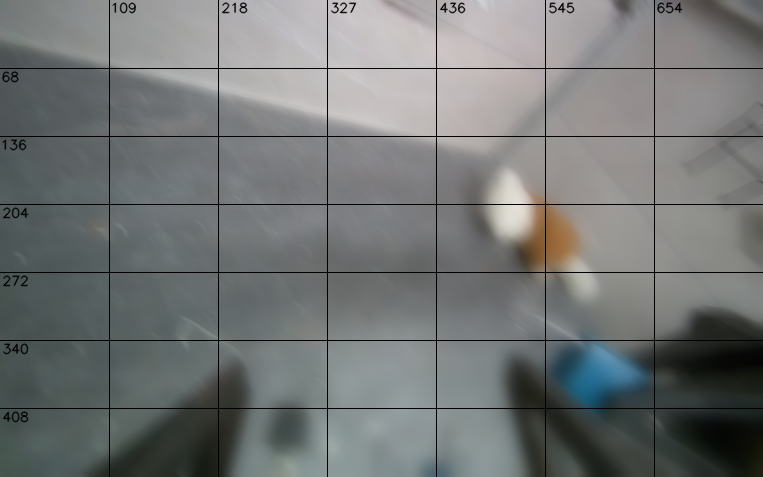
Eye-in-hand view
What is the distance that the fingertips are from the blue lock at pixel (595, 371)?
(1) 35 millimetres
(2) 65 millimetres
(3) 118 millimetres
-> 3
